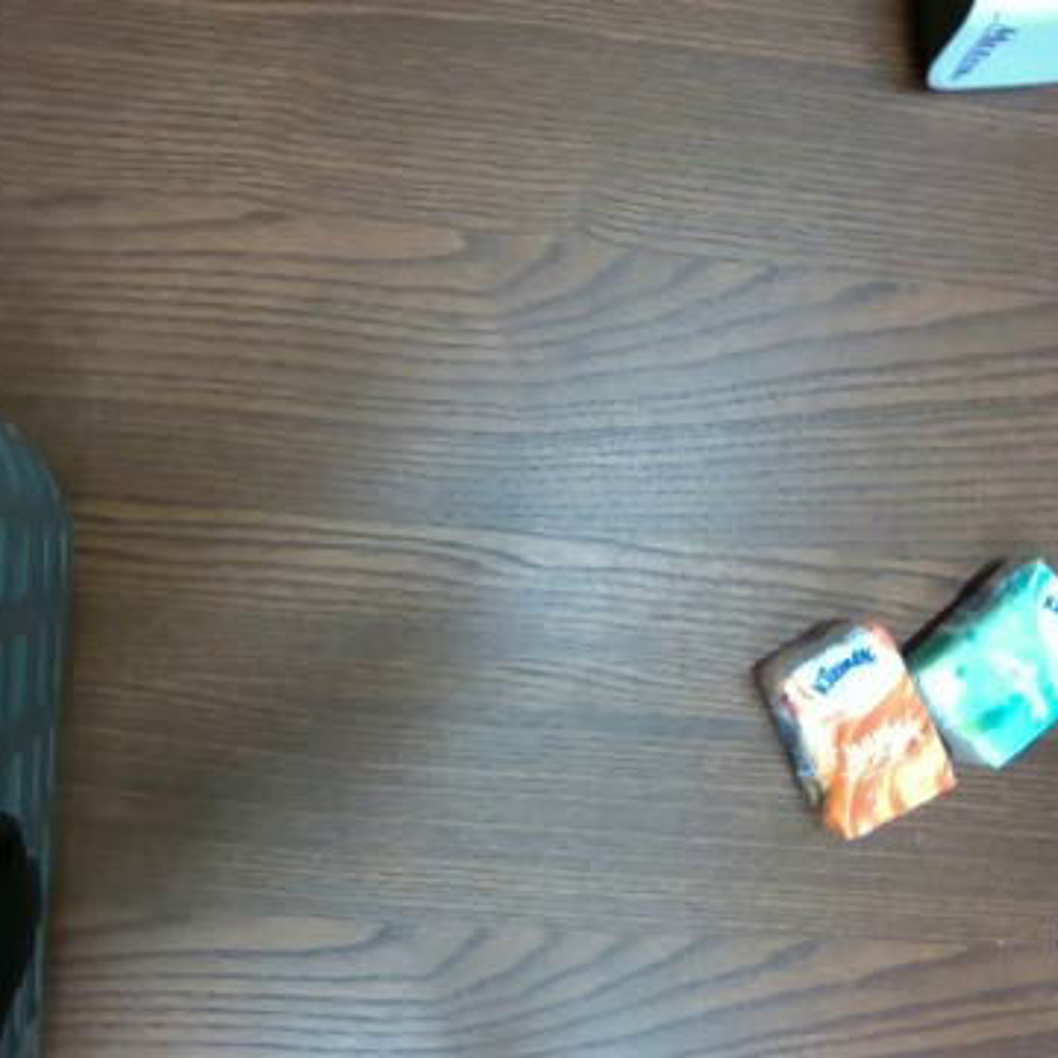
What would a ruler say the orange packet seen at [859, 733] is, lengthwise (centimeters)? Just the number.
7.8
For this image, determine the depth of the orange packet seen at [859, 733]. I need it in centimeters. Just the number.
37.6
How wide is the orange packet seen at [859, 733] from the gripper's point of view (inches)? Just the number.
2.1
